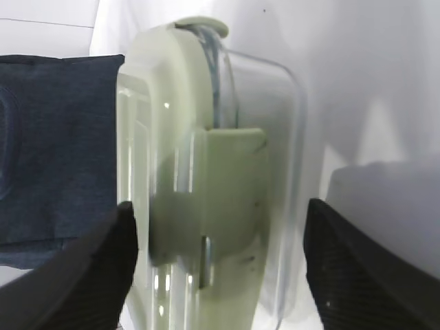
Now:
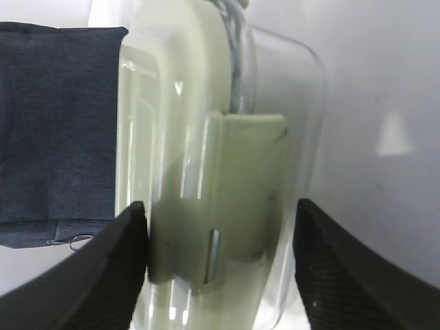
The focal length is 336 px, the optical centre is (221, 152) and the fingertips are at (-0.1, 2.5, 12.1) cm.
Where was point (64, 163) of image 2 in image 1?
[68, 184]
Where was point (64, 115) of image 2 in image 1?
[68, 139]
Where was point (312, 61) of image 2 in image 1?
[288, 79]
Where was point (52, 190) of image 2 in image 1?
[57, 209]
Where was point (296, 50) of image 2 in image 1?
[273, 70]
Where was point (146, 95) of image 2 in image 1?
[141, 118]
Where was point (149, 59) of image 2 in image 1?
[141, 85]
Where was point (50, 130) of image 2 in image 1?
[55, 153]
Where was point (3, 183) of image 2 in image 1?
[11, 204]
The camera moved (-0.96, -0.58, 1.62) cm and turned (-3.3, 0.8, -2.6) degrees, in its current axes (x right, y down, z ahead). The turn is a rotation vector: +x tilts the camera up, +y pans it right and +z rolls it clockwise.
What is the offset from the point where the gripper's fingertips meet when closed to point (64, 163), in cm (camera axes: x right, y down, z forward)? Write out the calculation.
Match in image 1: (68, 184)
Lens distortion: small
With the camera's turn undone = (68, 184) rotated by (3.3, -0.8, 2.6) degrees = (62, 158)
Shift in y = 158 - 163 = -5 px, too small to triangulate
Depth by eye ≈ 33.1 cm
Right of the camera ≈ -15.3 cm
Down from the camera ≈ 1.1 cm
Offset = (right, down, depth) - fingertips = (-15.3, 1.1, 33.1) - (-0.1, 2.5, 12.1) = (-15.2, -1.4, 21.0) cm
Between the fingers? no
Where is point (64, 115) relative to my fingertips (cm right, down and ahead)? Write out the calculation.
Match in image 1: (68, 139)
Lens distortion: small
With the camera's turn undone = (68, 139) rotated by (3.3, -0.8, 2.6) degrees = (63, 112)
Shift in y = 112 - 115 = -3 px, too small to triangulate
Depth by eye ≈ 33.4 cm
Right of the camera ≈ -15.4 cm
Down from the camera ≈ -3.6 cm
Offset = (right, down, depth) - fingertips = (-15.4, -3.6, 33.4) - (-0.1, 2.5, 12.1) = (-15.3, -6.1, 21.3) cm
Between the fingers? no
